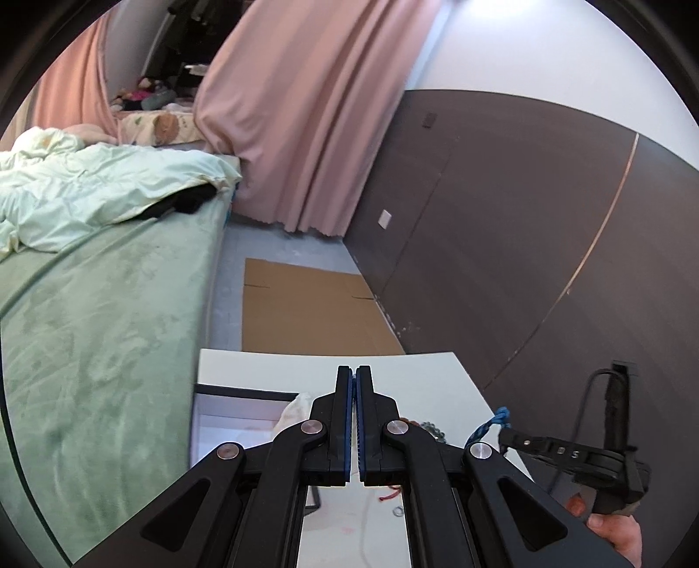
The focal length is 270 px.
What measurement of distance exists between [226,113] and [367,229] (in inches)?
41.50

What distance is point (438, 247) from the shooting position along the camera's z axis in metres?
1.027

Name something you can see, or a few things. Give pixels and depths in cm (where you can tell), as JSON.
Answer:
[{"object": "green bed", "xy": [101, 315]}, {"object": "black-rimmed open box", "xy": [236, 411], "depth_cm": 23.5}, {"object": "blue cord", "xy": [486, 427]}, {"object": "table", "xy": [415, 376], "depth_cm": 40.5}, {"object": "dark wall", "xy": [503, 240], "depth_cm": 75.1}]

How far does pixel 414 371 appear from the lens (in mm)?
413

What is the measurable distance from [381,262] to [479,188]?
2.185ft

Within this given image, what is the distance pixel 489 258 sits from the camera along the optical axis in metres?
0.798

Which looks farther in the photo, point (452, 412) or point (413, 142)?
point (413, 142)

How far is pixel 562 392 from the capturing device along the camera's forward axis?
1.705 ft

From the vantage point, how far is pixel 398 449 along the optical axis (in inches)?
2.80

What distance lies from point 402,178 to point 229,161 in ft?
2.901

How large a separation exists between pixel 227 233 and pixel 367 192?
896 millimetres

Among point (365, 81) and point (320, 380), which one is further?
point (365, 81)

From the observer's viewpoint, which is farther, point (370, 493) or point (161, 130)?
point (161, 130)

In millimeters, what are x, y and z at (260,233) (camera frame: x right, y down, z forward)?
(-562, -435, 1557)

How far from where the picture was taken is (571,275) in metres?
0.535

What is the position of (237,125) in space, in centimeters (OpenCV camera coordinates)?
(-59.6, -92.9, 108.7)

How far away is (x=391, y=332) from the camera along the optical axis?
123.0 cm

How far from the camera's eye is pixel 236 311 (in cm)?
97.9
